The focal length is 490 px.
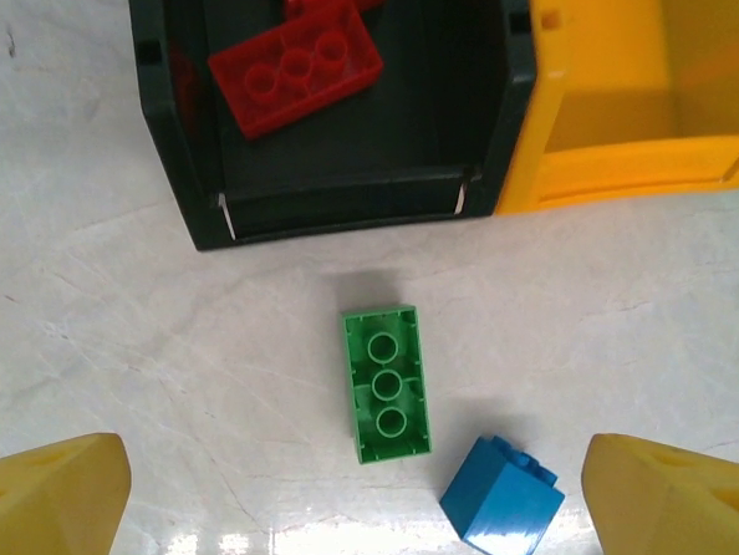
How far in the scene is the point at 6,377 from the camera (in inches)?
8.03

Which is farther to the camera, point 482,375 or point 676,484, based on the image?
point 482,375

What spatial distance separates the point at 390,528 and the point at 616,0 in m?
0.28

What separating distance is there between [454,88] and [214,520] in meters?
0.21

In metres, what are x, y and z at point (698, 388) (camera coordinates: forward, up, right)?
(0.254, -0.057, 0.169)

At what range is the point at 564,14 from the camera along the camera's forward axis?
15.3cm

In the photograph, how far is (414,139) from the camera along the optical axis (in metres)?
0.22

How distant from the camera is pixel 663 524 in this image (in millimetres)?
73

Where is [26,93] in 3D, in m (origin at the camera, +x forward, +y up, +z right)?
(0.202, 0.079, -0.147)

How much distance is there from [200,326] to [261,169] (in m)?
0.07

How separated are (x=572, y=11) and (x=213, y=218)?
196 millimetres

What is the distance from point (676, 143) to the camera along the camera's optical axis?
19.7 centimetres

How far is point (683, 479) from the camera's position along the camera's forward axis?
72 millimetres

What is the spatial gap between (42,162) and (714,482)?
0.805 feet

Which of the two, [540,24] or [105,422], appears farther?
[105,422]

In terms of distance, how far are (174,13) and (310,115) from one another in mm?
76

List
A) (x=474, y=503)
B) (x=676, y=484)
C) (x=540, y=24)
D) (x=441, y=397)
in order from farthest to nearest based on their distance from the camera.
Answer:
(x=441, y=397) → (x=474, y=503) → (x=540, y=24) → (x=676, y=484)

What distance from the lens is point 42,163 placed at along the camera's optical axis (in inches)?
8.04

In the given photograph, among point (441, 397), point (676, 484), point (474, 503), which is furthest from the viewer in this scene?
point (441, 397)

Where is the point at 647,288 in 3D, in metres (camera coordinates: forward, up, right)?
(0.249, -0.005, 0.140)

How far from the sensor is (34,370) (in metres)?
0.21

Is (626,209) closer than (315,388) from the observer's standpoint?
No

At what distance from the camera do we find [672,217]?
25.0 centimetres
